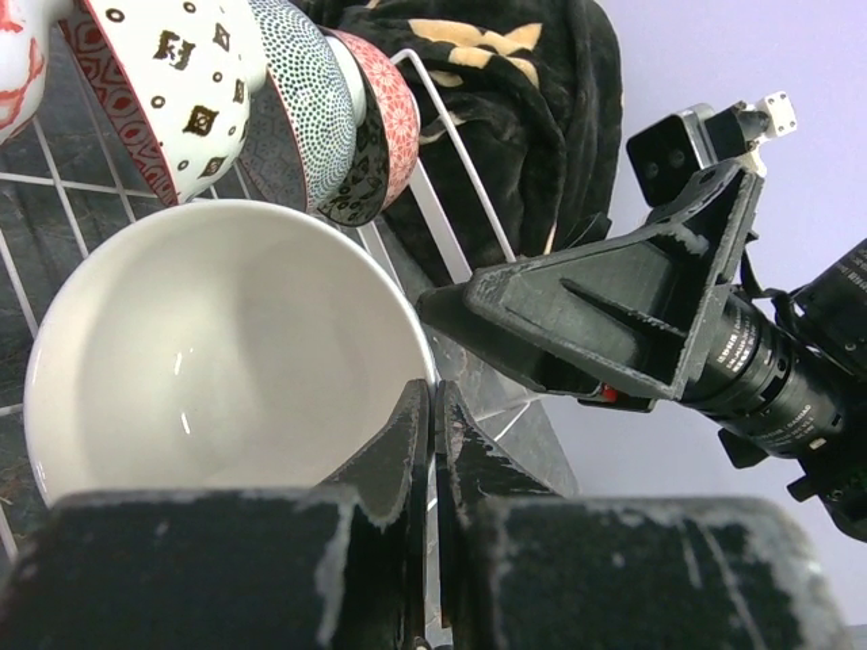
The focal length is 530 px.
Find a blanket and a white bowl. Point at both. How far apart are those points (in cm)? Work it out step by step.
Blanket: pixel (524, 71), depth ~ 48.8 cm
White bowl: pixel (230, 345), depth ~ 17.8 cm
Difference across the image ~ 28.4 cm
Depth difference = 48.8 - 17.8 = 31.0 cm
Distance = sqrt(difference across the image**2 + depth difference**2) = sqrt(28.4**2 + 31.0**2) = 42.0 cm
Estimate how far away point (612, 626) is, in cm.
2.9
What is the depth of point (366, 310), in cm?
16.4
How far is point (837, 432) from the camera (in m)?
0.25
